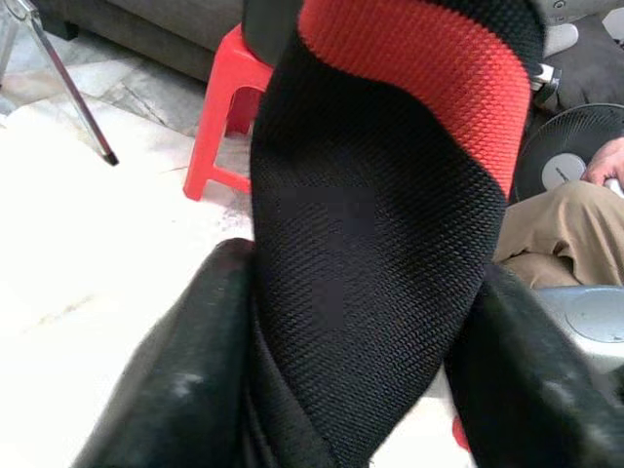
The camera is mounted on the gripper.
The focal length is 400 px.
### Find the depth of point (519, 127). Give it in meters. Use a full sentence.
In camera coordinates, point (519, 127) has a depth of 0.066m.

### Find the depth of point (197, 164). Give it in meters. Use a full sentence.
In camera coordinates, point (197, 164) has a depth of 0.936m.

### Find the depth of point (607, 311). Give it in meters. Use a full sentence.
In camera coordinates, point (607, 311) has a depth of 0.295m.

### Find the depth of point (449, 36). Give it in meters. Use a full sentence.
In camera coordinates, point (449, 36) has a depth of 0.059m.

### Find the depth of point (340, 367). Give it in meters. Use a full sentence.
In camera coordinates, point (340, 367) has a depth of 0.067m.

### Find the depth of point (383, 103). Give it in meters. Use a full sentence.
In camera coordinates, point (383, 103) has a depth of 0.067m.

